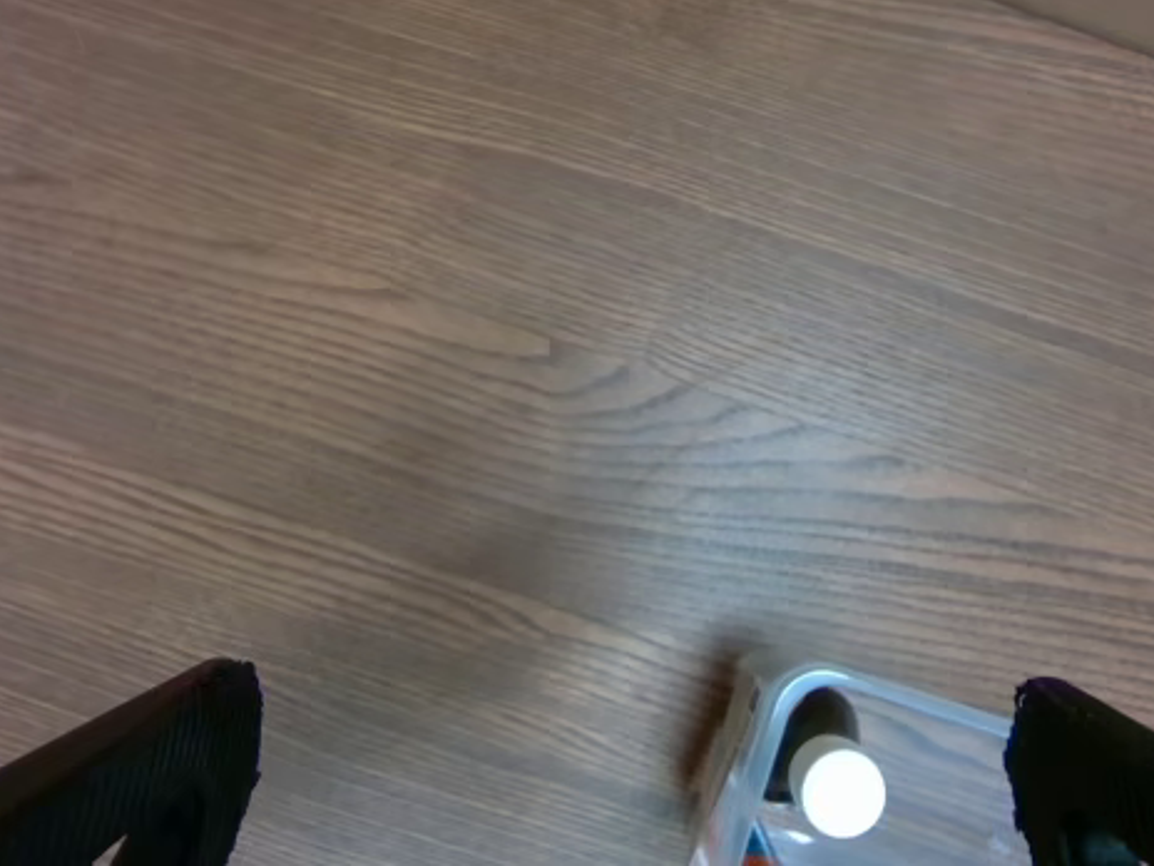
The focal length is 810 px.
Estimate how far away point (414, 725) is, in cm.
37.9
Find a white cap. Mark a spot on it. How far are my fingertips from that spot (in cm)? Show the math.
Where the fingertips would meet: pixel (625, 706), depth ≈ 9.5 cm
White cap: pixel (836, 780), depth ≈ 27.9 cm
Forward = object depth - fingertip depth = 27.9 - 9.5 = 18.4 cm
Right of the fingertips ≈ 7.1 cm
Down from the fingertips ≈ 9.1 cm
Straight-line distance = √(forward² + right² + down²) = √(18.4² + 7.1² + 9.1²) = 21.7 cm
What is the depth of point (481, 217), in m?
0.405
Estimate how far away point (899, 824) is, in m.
0.392
